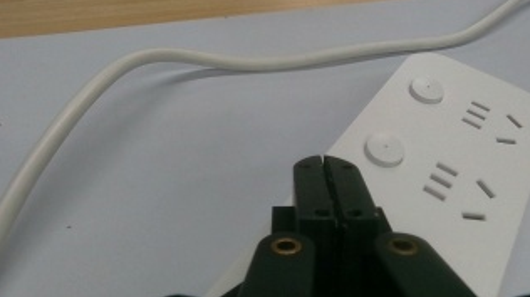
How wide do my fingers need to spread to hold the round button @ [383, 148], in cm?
1.5 cm.
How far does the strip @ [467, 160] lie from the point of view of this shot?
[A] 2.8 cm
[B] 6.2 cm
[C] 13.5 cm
C
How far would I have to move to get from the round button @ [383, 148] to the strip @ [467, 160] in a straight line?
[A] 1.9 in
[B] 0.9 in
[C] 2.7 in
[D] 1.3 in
D
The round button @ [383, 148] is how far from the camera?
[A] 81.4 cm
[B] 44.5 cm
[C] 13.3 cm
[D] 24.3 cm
C
